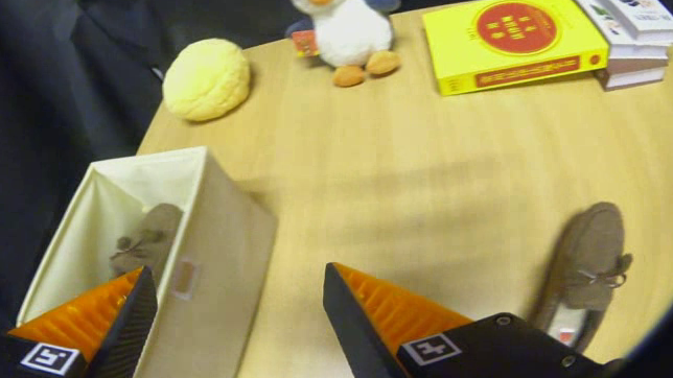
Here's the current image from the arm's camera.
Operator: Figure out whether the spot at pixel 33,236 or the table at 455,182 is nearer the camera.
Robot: table at 455,182
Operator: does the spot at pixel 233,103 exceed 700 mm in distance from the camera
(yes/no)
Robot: No.
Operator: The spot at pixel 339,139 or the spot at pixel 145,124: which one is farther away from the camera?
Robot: spot at pixel 145,124
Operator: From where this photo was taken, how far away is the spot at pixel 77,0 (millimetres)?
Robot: 592
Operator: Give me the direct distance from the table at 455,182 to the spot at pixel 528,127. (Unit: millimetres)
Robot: 132
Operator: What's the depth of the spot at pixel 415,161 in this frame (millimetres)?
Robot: 419
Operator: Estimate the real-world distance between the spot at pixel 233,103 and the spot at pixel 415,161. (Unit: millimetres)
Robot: 325
